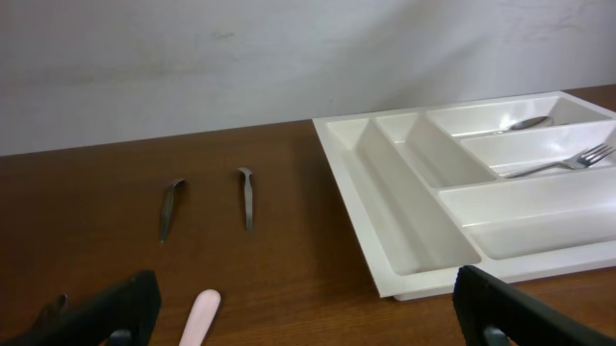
(1) From the camera's perspective, if the gripper moves sideways to knock the pink handle @ 206,304 aside, is the gripper side closest to the pink handle @ 206,304 its left or right?
Solution: Left
(2) If this image were displayed mirrored, would the part of the tray @ 444,216 show up on the right or left half?
Solution: Left
